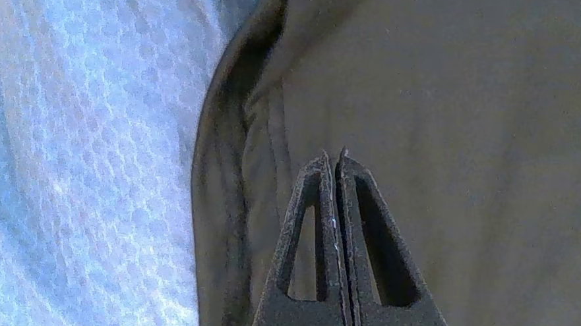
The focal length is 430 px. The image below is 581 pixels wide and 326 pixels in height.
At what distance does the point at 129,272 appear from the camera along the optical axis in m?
0.18

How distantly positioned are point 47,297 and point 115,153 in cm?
7.2

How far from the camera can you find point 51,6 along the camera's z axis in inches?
6.60

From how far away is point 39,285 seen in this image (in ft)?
0.60

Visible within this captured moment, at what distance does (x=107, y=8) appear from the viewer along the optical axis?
0.17m

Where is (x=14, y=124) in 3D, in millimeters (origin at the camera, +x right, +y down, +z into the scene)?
(-116, -16, 182)

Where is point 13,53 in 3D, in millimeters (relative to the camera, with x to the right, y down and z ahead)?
(-113, -44, 177)

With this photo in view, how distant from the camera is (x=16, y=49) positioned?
177 mm

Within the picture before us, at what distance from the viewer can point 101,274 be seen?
0.581 feet

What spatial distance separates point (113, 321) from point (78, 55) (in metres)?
0.11

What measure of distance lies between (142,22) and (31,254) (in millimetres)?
110

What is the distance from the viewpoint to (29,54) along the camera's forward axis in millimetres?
175

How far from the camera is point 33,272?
183 mm

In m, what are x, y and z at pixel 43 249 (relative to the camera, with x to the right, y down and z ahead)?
(-0.106, 0.038, 0.184)

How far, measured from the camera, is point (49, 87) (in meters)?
0.17
